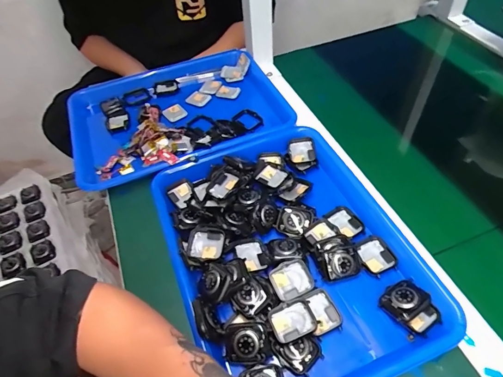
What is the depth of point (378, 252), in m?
0.407
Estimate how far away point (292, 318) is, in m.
0.346
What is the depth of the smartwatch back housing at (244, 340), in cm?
34.3
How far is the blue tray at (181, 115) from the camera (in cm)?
60.7
